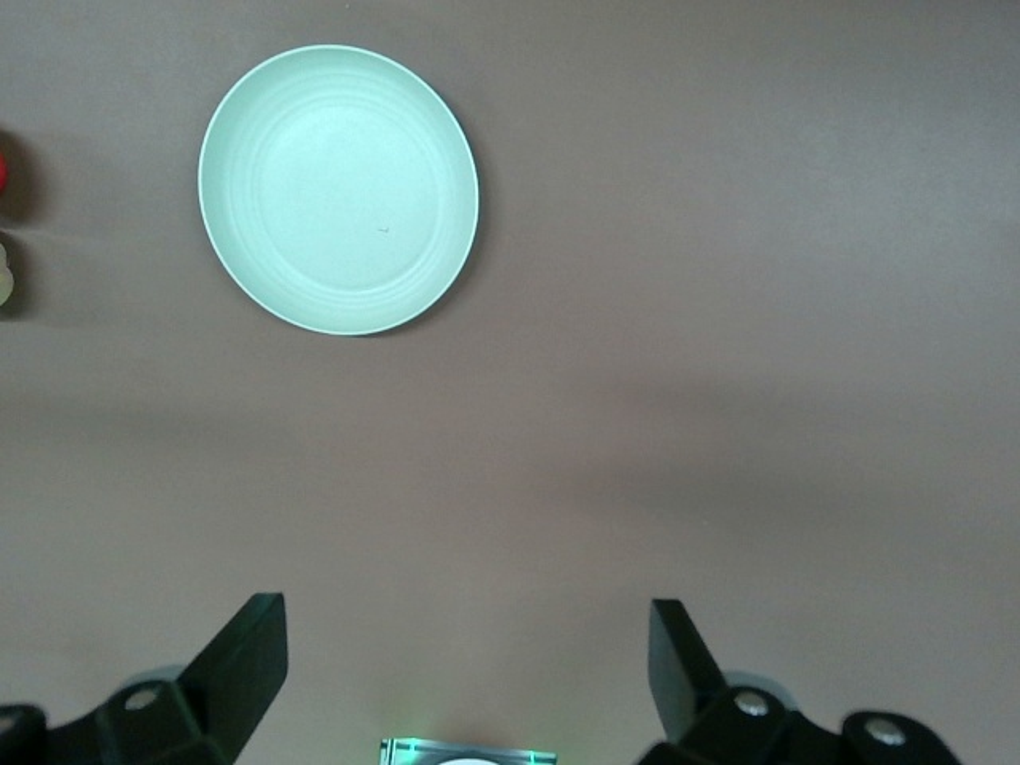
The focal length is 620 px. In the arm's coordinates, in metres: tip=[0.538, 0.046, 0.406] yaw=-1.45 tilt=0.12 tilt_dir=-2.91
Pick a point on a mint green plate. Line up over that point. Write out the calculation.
Mint green plate: pixel (338, 179)
Where the gripper would land: (491, 345)
Gap right in the picture ≈ -0.125 m
Gap up in the picture ≈ 0.144 m
Picture right, in the arm's axes = (cos(yaw), sin(yaw)) = (cos(-1.45), sin(-1.45)) = (0.121, -0.993)
Picture up, in the arm's axes = (-sin(yaw), cos(yaw)) = (0.993, 0.121)
Move = gap right * picture right + gap up * picture up = -0.125 * (0.121, -0.993) + 0.144 * (0.993, 0.121) = (0.128, 0.142) m
Goal = tip + move = (0.538, 0.046) + (0.128, 0.142) = (0.666, 0.188) m
Distance to move = sqrt(0.128^2 + 0.142^2) = 0.191 m
Lined up already (within 0.02 m)? 0.191 >= 0.02, so no
